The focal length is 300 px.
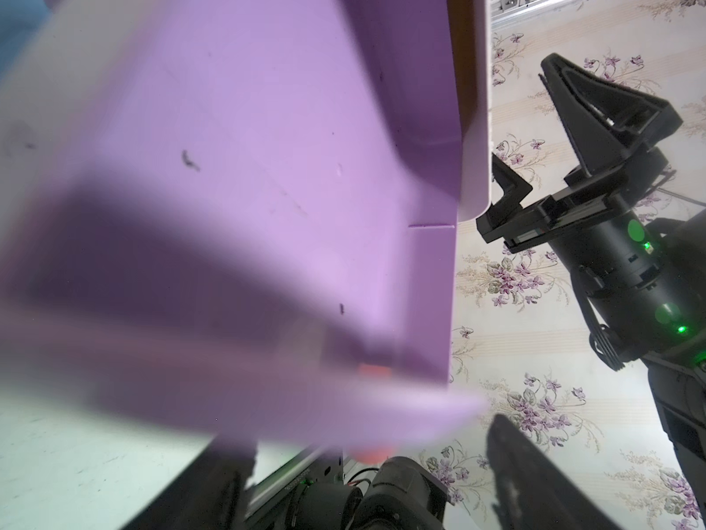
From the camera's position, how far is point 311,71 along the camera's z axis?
105 millimetres

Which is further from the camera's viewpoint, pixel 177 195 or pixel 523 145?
pixel 523 145

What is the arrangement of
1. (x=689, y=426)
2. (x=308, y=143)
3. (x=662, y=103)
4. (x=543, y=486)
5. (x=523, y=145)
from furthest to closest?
(x=523, y=145) > (x=689, y=426) > (x=662, y=103) > (x=308, y=143) > (x=543, y=486)

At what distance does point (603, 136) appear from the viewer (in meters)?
0.164

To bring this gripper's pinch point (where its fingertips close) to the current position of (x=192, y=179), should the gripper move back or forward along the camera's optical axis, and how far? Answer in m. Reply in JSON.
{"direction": "back", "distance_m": 0.024}

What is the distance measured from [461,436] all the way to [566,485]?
0.594 metres

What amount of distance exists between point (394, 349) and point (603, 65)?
0.743 meters

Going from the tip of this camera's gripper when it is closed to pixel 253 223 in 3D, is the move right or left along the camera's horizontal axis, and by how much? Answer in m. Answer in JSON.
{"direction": "left", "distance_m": 0.036}

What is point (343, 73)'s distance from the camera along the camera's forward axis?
0.122 meters

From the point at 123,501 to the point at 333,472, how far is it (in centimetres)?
26.0

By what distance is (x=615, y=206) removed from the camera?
0.171 meters

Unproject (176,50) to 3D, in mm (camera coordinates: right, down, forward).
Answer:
(-37, -42, 65)

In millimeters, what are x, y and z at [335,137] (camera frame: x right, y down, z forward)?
(-7, -49, 122)

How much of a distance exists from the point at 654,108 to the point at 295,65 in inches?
8.42

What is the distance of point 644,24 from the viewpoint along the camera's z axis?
1.779ft

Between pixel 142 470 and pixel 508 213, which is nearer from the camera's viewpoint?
pixel 142 470

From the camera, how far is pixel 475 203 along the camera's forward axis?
7.90 inches

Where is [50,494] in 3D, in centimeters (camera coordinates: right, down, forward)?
(-15.0, 10.7, 16.0)

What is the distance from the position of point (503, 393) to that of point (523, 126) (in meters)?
0.512

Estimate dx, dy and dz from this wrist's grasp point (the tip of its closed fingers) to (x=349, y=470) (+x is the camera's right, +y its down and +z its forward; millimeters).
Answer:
(-11, 235, 348)

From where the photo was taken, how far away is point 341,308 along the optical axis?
0.467 ft

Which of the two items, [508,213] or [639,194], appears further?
[508,213]

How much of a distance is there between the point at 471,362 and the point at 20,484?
58.8 centimetres

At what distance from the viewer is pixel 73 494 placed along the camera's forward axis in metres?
0.168

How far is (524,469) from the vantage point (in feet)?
0.230

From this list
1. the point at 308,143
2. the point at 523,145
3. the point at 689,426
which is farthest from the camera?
the point at 523,145

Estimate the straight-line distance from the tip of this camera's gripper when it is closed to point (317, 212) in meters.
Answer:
0.075
